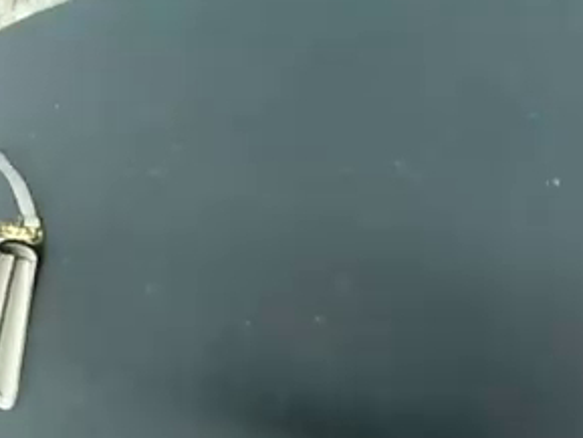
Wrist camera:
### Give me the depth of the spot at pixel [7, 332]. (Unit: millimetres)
253 millimetres.

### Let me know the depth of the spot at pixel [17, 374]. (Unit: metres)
0.254 metres.

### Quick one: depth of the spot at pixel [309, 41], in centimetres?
29.0 centimetres.

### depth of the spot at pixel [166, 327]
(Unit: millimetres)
244 millimetres.

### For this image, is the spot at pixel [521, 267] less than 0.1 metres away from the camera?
No.

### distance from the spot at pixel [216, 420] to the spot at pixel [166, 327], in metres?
0.065 metres.

